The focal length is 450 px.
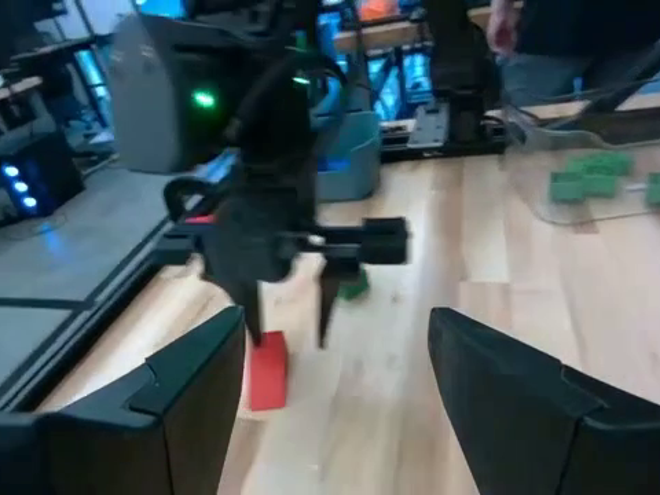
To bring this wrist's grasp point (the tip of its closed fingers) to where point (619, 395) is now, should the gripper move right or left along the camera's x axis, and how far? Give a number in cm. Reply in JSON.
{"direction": "right", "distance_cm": 4.0}

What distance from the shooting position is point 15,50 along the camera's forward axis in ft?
11.78

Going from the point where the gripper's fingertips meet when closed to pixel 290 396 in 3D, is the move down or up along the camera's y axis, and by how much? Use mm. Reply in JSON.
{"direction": "down", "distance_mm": 100}

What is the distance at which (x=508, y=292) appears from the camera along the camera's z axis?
415 mm

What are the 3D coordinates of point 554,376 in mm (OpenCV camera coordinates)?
(36, 21, 73)

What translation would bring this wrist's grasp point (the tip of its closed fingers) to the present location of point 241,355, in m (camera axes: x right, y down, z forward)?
(-0.023, 0.004, -0.011)

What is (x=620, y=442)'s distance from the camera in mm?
54

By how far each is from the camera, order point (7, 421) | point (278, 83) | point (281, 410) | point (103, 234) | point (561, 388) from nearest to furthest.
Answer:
point (7, 421) → point (561, 388) → point (278, 83) → point (281, 410) → point (103, 234)

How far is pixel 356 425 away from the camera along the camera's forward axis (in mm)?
325

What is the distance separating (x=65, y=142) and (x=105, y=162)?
511 mm

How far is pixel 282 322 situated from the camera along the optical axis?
43.4 cm

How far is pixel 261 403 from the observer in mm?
352

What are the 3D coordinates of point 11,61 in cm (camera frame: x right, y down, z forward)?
(-263.4, -154.5, 348.9)

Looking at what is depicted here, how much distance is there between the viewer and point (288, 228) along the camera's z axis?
0.26 m

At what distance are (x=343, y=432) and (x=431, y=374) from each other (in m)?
0.08

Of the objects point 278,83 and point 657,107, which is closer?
point 278,83

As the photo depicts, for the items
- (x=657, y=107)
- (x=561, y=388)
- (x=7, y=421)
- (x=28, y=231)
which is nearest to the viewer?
(x=7, y=421)

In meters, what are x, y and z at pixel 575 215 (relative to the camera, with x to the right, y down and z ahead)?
(0.260, -0.034, 0.489)

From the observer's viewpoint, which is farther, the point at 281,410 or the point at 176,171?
the point at 281,410

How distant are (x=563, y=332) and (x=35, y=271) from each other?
2.94 m

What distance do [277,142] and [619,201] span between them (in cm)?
39.8

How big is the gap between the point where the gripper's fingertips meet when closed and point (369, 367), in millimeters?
272

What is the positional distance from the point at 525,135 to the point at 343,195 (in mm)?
232

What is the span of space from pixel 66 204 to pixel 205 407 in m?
3.95

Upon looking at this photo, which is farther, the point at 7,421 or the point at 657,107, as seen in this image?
the point at 657,107

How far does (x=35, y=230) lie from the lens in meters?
3.10

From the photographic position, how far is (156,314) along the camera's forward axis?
48.1cm
